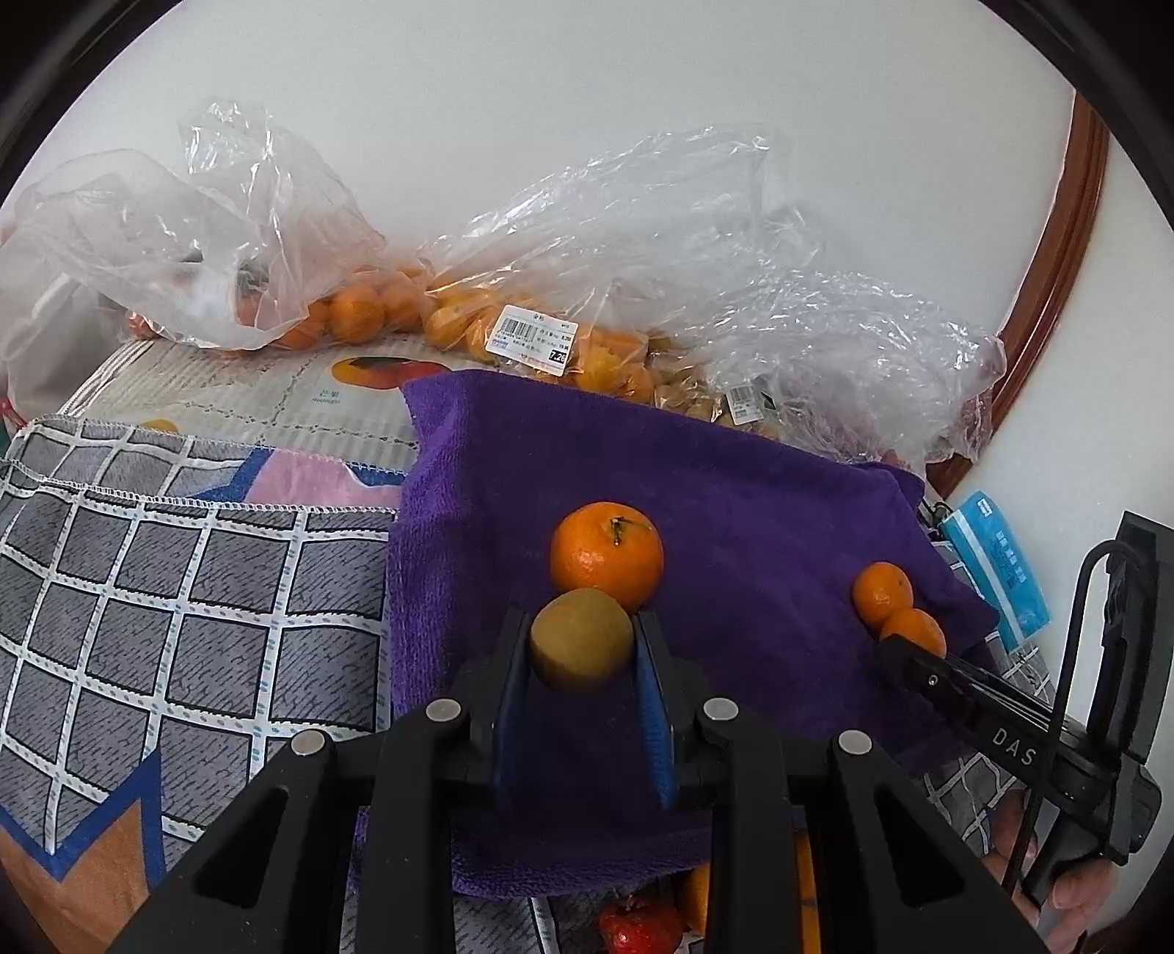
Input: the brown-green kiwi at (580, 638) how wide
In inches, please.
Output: around 1.0in
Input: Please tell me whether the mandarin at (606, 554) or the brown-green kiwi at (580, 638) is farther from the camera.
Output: the mandarin
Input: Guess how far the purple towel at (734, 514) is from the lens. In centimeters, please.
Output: around 25.0cm
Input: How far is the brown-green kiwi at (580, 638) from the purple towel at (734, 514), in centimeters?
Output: around 17.2cm
